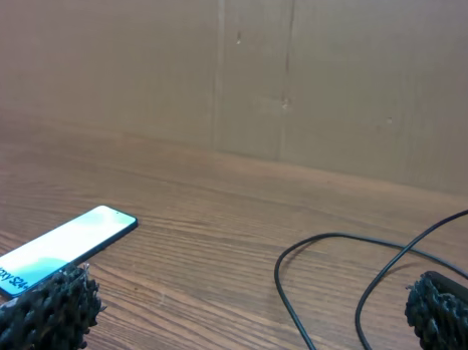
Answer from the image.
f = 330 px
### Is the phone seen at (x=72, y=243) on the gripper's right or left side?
Going by the photo, left.

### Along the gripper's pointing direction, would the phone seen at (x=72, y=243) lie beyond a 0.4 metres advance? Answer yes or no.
no

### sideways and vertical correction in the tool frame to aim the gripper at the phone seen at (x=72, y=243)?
Go 0.227 metres to the left and 0.173 metres down.

